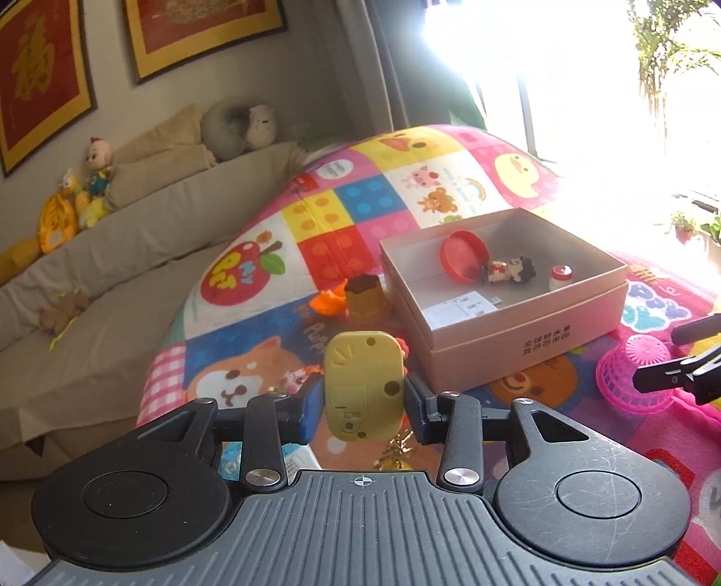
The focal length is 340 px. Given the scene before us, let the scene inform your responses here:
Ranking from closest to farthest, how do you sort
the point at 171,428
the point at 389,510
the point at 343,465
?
the point at 389,510
the point at 171,428
the point at 343,465

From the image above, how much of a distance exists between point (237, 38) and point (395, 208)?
47.51 inches

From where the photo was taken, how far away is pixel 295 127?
1290mm

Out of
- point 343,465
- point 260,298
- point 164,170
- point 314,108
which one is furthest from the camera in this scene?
point 314,108

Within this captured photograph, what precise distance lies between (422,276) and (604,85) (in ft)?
7.42

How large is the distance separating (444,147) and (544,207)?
239mm

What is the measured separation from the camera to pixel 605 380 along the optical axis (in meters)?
0.21

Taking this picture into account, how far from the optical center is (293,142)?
1153 millimetres

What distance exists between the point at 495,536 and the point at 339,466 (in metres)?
0.20

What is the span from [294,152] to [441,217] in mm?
795

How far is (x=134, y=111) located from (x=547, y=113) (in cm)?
288.8

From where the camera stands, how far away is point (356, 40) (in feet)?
2.52

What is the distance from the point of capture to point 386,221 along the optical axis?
0.55 metres

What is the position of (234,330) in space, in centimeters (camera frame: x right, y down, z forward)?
(-16.9, 4.4, 42.5)

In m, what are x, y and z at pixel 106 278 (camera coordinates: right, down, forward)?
(-1.036, -0.077, 1.080)

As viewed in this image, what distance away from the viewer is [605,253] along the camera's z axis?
0.26 metres

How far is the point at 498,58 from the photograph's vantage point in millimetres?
2246

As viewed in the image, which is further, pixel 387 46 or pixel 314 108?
pixel 314 108

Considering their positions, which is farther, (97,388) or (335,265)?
(97,388)

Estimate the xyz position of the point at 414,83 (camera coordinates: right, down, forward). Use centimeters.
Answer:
(22.5, -92.0, 122.9)

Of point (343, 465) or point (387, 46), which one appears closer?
point (343, 465)

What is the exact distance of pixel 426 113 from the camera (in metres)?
1.28

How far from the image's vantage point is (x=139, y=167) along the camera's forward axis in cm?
103.6
